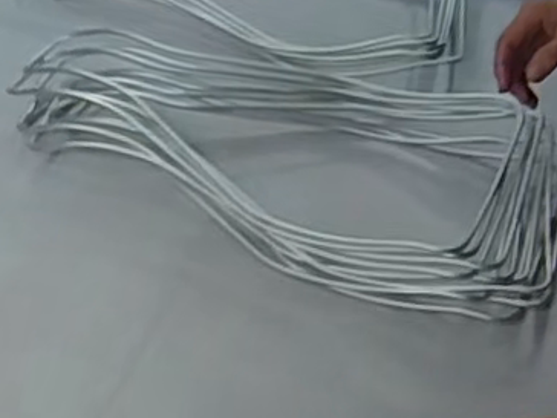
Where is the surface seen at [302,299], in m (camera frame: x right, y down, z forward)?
(0.022, 0.081, 0.899)

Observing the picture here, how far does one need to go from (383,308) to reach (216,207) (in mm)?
192

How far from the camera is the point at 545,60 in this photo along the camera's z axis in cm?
84.4

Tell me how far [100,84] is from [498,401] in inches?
19.76

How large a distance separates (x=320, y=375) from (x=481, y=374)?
0.137 metres

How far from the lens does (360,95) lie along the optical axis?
1086 millimetres

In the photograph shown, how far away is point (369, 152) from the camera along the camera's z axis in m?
1.073

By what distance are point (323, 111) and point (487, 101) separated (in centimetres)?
17.7

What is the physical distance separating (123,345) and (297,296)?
159 millimetres

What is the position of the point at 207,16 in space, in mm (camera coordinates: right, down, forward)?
(-88, -239, 1220)

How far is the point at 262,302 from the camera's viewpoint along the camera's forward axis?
2.955 feet

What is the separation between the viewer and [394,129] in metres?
1.079

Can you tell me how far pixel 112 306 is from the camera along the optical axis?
892 mm

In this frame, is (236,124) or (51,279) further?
(236,124)

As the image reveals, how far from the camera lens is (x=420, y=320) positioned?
869 millimetres

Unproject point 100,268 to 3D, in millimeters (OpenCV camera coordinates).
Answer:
(-162, 54, 918)

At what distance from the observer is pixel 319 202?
3.396ft

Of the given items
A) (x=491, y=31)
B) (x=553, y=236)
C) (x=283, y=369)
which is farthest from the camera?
(x=491, y=31)

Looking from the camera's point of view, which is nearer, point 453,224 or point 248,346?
point 248,346

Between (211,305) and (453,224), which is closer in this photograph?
(211,305)

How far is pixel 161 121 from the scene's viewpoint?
1.001m

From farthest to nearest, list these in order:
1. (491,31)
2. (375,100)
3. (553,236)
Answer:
1. (491,31)
2. (375,100)
3. (553,236)

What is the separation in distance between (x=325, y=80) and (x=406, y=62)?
10.4cm
